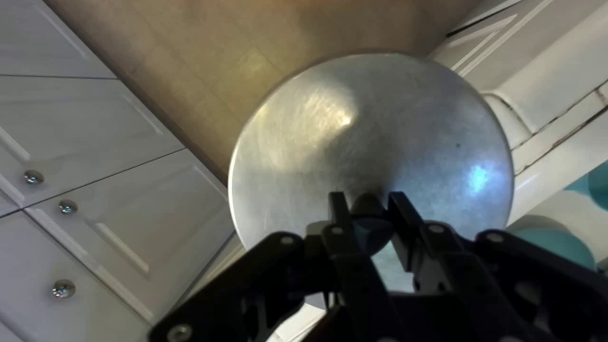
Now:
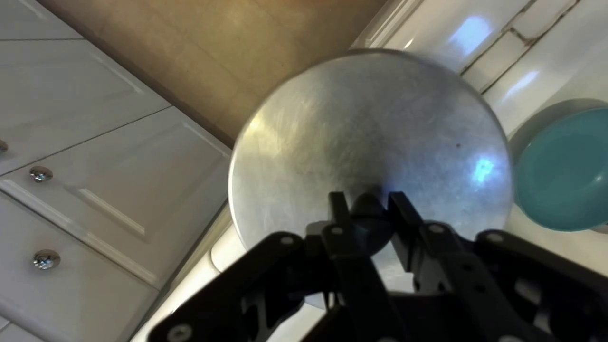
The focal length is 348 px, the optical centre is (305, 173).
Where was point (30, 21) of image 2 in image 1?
[74, 60]
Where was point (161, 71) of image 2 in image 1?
[180, 115]
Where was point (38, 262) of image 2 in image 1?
[56, 290]
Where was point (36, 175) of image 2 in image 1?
[63, 208]
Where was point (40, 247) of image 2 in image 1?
[59, 277]
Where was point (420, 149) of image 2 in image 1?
moved
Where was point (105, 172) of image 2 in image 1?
[121, 209]
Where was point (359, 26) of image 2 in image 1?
hidden
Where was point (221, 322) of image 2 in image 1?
on the gripper
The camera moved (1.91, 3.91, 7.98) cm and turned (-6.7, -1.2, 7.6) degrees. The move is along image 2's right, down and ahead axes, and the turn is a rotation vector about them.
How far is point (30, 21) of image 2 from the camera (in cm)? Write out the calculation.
Same point in image 1: (74, 60)
Lens distortion: small
Without the rotation = (74, 60) rotated by (6.7, 1.2, -7.6) degrees = (59, 48)
Shift in x = 59 − 30 = 29 px
Pixels from centre = 59 − 305 = -246 px
Depth = (focal length × move right − pixels from centre × move ahead) / shift = (348 × 1.91 − (-246) × 7.98) / 29 = (664.68 − (-1963.08)) / 29 = 2627.76 / 29 = 90.6 cm
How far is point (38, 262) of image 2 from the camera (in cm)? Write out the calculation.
Same point in image 1: (56, 290)
Lens distortion: small
Without the rotation = (56, 290) rotated by (6.7, 1.2, -7.6) degrees = (90, 274)
Shift in x = 90 − 38 = 52 px
Pixels from centre = 90 − 305 = -215 px
Depth = (focal length × move right − pixels from centre × move ahead) / shift = (348 × 1.91 − (-215) × 7.98) / 52 = (664.68 − (-1715.7)) / 52 = 2380.38 / 52 = 45.8 cm
